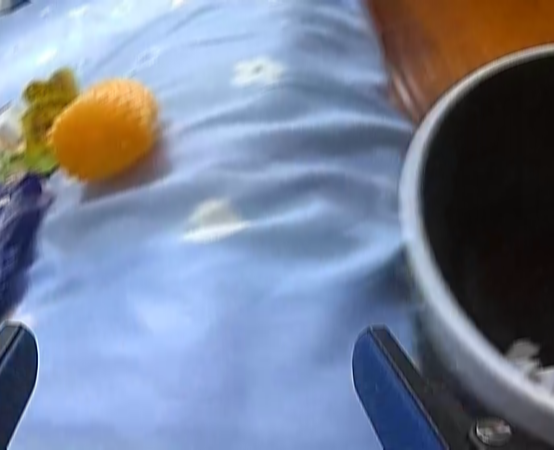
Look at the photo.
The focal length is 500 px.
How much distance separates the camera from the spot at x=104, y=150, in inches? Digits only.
10.4
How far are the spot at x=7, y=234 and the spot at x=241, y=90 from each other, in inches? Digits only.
6.6
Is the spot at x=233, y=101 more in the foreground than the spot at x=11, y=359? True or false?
False
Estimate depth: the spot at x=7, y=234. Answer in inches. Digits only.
10.1
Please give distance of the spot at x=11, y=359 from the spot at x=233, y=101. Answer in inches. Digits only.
9.2
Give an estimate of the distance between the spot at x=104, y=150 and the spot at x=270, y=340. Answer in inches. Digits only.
5.7
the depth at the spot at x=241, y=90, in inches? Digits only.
11.9
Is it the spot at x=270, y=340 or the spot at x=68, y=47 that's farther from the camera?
spot at x=68, y=47
